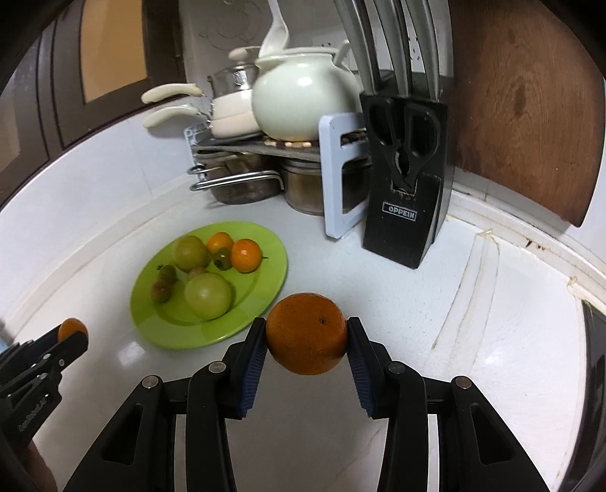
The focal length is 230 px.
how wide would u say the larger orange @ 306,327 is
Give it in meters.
Around 0.037 m
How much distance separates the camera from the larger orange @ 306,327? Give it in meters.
Around 0.099 m
